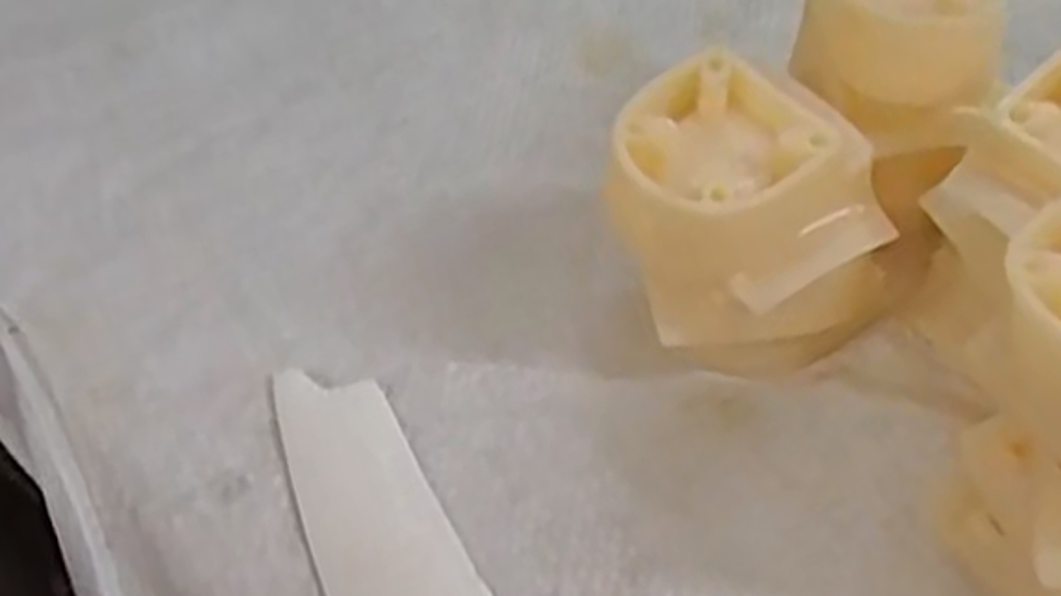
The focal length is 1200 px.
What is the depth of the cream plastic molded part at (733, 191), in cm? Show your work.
Edges: (729, 52), (729, 368)
Real span ~ 8.2 cm
Span in pixels = 368 - 52 = 316 px
Depth = focal length * real span / span in pixels = 1200 * 8.2 / 316 = 31.1 cm
